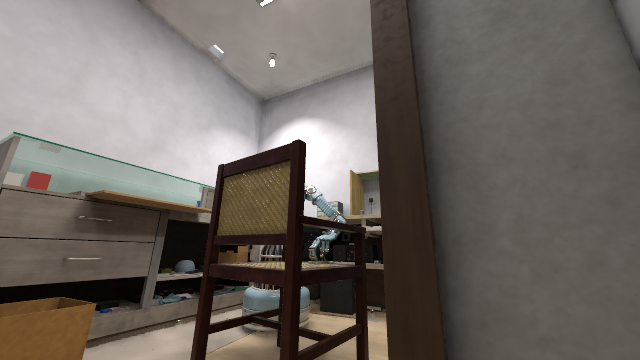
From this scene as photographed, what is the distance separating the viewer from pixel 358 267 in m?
1.100

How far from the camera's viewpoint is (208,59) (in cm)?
276.3

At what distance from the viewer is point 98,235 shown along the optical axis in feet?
4.327

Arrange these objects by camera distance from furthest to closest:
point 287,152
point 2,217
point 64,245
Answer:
point 64,245 > point 2,217 > point 287,152

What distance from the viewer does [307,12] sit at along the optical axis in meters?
2.219

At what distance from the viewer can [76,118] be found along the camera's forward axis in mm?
1685

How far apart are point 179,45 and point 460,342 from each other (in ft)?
10.200

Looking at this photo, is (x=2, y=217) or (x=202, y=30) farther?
(x=202, y=30)

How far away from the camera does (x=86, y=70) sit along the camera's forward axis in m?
1.764

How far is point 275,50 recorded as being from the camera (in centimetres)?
265.0

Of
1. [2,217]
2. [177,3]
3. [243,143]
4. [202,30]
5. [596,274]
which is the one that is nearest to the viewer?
[596,274]

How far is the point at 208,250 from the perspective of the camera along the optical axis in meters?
1.063

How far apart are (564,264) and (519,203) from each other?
9.9cm

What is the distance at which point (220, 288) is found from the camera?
222.0cm

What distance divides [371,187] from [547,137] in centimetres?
205.1

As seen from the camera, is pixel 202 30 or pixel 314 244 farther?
pixel 202 30

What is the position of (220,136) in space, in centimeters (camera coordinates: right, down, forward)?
(-115.0, -50.3, 279.1)

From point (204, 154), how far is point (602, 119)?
9.074ft

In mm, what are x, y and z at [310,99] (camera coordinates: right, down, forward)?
(-123, -1041, 3125)

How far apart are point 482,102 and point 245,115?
122.68 inches

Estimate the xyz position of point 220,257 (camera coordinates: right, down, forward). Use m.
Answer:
(-0.963, 0.750, 2.338)

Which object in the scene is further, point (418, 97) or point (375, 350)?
point (375, 350)

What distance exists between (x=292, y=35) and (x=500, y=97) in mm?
2485
